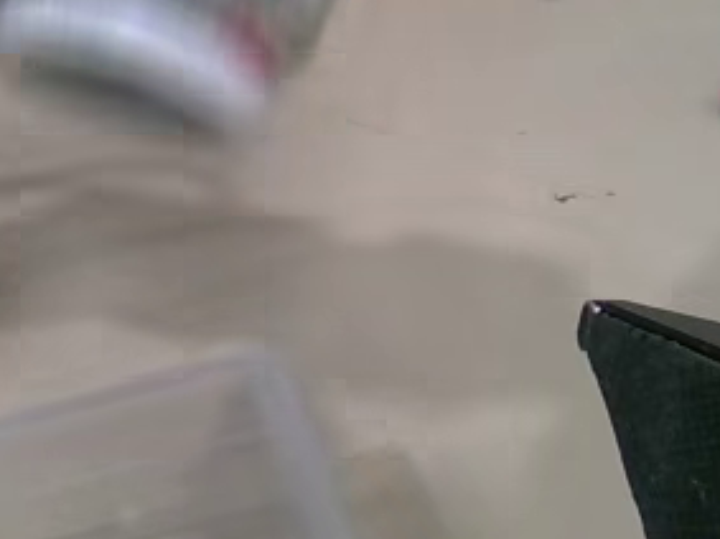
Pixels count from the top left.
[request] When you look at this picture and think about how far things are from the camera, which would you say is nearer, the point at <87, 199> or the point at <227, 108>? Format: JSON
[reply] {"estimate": "point at <227, 108>"}
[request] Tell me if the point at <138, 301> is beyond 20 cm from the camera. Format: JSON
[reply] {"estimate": true}
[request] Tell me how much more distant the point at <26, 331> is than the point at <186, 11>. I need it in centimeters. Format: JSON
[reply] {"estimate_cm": 18.6}
